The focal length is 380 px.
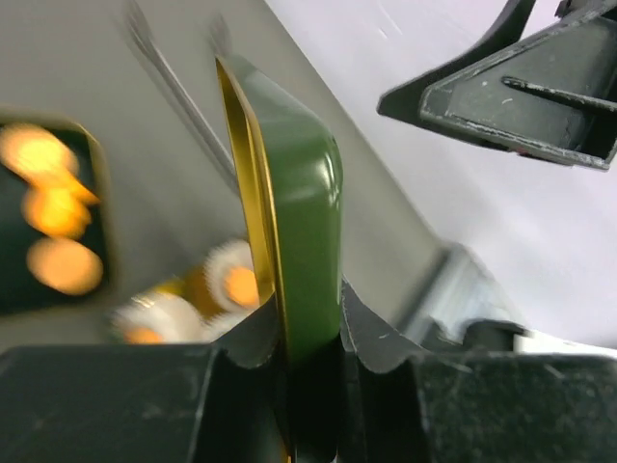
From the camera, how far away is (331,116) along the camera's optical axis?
0.648 metres

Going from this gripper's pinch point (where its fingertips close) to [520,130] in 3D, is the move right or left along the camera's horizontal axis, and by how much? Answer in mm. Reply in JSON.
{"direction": "right", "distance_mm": 89}

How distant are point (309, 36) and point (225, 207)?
1.354 feet

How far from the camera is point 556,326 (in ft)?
2.302

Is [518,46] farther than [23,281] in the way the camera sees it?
No

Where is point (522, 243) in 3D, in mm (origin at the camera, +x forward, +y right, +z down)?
(658, 367, 20)

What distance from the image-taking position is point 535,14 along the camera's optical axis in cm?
48.5

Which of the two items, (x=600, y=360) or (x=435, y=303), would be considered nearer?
(x=600, y=360)

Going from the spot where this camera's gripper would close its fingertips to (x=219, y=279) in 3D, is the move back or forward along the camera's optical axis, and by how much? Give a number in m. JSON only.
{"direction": "forward", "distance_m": 0.230}

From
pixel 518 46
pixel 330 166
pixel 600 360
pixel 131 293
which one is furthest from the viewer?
pixel 131 293

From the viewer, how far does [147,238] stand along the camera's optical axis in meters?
0.372

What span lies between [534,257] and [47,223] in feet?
2.312

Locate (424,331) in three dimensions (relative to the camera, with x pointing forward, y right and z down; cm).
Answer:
(57.1, 16.9, 15.1)

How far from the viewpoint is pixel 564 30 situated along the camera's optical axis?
147 millimetres

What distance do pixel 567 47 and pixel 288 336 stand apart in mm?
163

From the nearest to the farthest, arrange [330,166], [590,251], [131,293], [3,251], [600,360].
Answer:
[600,360] → [330,166] → [3,251] → [131,293] → [590,251]

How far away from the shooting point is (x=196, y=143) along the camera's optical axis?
1.482 ft

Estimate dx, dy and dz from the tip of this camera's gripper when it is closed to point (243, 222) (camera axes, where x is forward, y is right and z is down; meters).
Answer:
(0.302, -0.085, -0.031)

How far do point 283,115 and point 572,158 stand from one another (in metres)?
0.140

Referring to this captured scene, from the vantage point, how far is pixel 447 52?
574mm

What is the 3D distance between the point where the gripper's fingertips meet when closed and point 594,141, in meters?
0.131

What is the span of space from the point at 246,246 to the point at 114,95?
0.221 metres

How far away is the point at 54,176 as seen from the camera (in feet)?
1.073

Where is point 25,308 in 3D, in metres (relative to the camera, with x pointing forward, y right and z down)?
(0.289, -0.224, 0.059)

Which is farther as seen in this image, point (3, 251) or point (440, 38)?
point (440, 38)

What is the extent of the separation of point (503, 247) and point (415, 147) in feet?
0.794

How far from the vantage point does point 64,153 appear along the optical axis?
0.342 m
